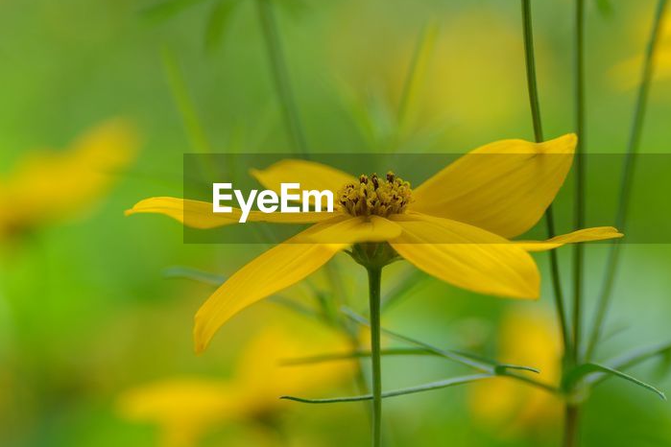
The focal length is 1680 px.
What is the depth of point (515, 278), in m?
0.160
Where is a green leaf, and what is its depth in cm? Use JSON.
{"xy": [397, 391], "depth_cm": 16.6}
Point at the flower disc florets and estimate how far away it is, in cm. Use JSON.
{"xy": [375, 196], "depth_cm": 18.3}
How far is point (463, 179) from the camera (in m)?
0.182
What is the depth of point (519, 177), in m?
0.175
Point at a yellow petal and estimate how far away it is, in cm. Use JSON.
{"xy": [215, 219], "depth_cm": 17.5}
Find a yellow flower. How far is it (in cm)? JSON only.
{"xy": [402, 223], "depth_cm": 17.8}
